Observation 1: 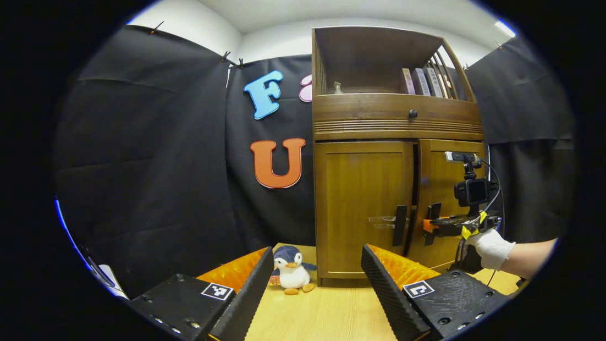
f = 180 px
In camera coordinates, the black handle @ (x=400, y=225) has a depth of 0.387 meters.
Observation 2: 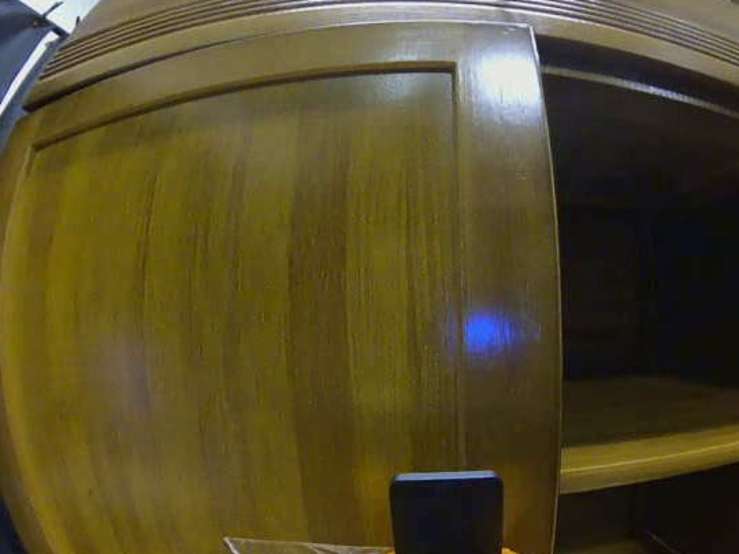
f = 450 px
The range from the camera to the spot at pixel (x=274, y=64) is 0.155 meters.
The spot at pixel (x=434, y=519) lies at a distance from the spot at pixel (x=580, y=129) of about 0.257 meters.
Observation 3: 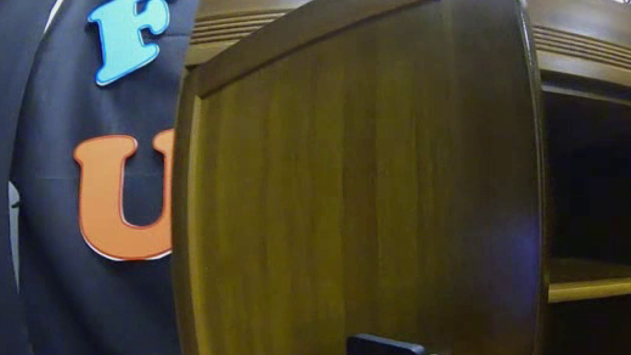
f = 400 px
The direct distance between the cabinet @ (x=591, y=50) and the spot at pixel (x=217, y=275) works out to 0.396 meters.
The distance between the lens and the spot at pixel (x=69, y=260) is 0.702 meters.
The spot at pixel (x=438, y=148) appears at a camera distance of 0.138 meters.
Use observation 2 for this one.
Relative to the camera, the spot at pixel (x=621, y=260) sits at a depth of 0.486 meters.
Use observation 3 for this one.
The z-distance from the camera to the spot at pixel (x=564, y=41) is 0.295 meters.
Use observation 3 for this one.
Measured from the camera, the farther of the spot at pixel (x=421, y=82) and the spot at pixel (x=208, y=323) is the spot at pixel (x=208, y=323).
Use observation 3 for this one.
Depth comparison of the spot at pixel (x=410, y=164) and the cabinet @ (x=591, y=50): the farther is the cabinet @ (x=591, y=50).
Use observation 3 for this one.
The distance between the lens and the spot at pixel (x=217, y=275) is 0.251 meters.
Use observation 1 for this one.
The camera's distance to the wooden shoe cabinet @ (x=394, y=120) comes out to 0.393 meters.
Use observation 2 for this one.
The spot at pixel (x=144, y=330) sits 0.147 meters from the camera.
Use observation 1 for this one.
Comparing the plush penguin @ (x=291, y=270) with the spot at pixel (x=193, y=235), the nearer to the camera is the plush penguin @ (x=291, y=270).
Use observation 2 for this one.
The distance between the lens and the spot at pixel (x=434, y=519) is 0.106 meters.
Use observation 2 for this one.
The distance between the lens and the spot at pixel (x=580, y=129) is 0.240 meters.
